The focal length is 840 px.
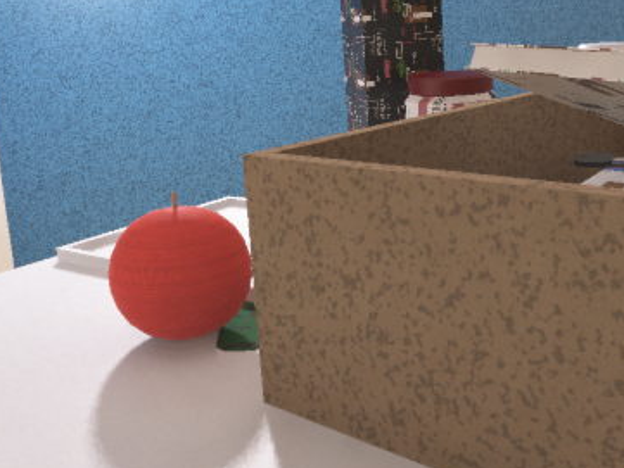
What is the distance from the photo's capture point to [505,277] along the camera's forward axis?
292 mm

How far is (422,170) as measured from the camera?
1.035 feet

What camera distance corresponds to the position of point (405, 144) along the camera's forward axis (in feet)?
1.458

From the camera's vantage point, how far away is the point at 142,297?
0.460 m

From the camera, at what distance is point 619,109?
406 mm

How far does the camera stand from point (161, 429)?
1.291 feet

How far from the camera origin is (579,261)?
0.270m

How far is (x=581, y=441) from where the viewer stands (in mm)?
287

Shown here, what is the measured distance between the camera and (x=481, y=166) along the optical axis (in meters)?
0.499
